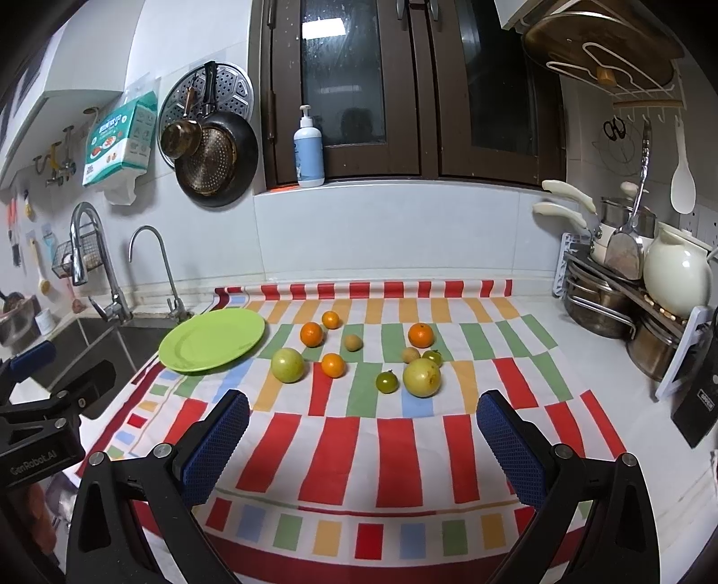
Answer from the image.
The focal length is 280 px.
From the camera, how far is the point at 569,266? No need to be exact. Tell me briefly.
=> I'd say 474 mm.
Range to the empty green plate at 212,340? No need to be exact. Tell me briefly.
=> Its depth is about 467 mm.
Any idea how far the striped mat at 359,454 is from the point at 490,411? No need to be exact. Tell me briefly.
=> ~212 mm
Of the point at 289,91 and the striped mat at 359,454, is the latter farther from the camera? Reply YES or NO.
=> NO
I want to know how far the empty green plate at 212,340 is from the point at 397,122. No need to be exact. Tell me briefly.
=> About 596 mm apart.
